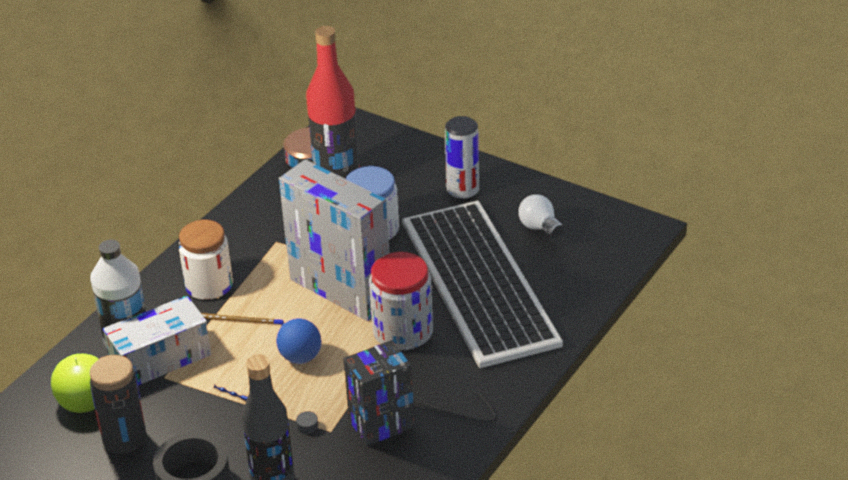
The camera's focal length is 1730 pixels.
1. Is the ball at (x=298, y=341)'s width under 10 cm?
yes
2. Camera-to-ball at (x=298, y=341) range?
I'd estimate 250 cm.
3. How much is the distance from the ball at (x=298, y=341) to the cap at (x=307, y=422)?
Just about 13 cm.
4. What's the depth of the cap at (x=307, y=422) in this frame?
About 243 cm.
